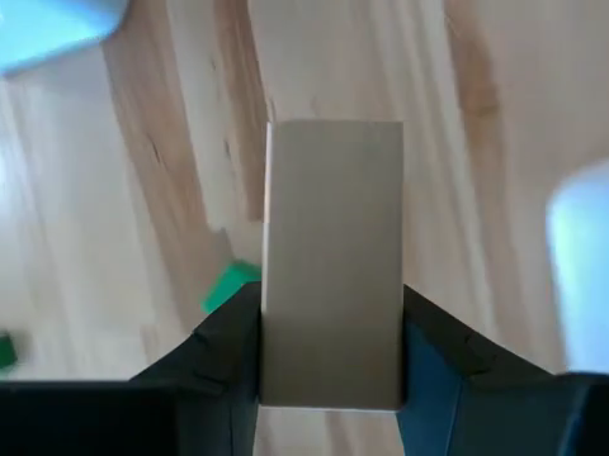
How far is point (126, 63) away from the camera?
0.223 m

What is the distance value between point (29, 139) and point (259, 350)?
237 mm

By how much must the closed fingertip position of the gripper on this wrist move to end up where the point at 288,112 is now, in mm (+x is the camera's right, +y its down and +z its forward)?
(-13, -78, 97)

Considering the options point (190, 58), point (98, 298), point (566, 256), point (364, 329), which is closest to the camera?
point (364, 329)

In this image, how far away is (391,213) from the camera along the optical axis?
87 millimetres

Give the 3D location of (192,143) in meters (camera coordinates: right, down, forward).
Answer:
(-0.061, -0.045, 0.219)

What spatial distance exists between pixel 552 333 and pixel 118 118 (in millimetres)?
247

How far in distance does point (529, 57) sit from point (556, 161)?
1.83 inches

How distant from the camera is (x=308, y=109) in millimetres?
204

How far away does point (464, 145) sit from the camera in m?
0.191

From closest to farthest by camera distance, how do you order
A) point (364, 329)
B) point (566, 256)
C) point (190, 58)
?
point (364, 329) → point (566, 256) → point (190, 58)

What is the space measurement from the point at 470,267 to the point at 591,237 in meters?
0.051

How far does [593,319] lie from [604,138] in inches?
3.12

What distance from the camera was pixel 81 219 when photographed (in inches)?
9.43

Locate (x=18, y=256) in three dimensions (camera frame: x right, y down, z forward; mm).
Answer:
(-184, 18, 253)

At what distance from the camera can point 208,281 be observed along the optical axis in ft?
0.741

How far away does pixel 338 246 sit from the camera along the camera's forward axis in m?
0.087

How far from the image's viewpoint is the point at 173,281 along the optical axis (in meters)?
0.231

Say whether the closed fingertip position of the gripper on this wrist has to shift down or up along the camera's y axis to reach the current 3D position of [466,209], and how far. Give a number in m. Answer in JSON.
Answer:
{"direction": "up", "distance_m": 0.029}

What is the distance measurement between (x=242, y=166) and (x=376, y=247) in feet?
0.463

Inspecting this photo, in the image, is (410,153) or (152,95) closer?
(410,153)

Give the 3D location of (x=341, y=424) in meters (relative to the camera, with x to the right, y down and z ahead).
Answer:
(0.020, 0.105, 0.218)

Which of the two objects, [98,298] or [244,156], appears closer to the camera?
[244,156]

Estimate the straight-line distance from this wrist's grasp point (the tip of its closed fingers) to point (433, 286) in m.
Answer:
0.108

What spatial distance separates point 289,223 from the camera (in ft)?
0.287

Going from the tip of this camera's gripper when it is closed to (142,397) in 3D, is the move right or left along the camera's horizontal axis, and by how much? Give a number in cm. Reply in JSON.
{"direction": "left", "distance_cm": 1.9}
